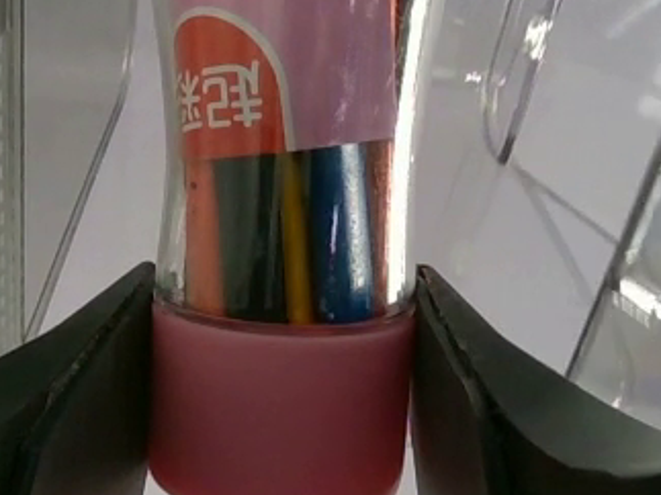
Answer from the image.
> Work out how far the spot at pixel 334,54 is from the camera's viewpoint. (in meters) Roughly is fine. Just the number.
0.11
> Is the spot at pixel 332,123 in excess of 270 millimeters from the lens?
No
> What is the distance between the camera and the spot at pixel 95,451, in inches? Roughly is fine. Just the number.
4
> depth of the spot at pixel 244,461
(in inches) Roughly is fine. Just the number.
5
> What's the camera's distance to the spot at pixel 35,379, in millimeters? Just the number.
90
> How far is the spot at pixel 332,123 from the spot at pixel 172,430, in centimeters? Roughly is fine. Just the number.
5
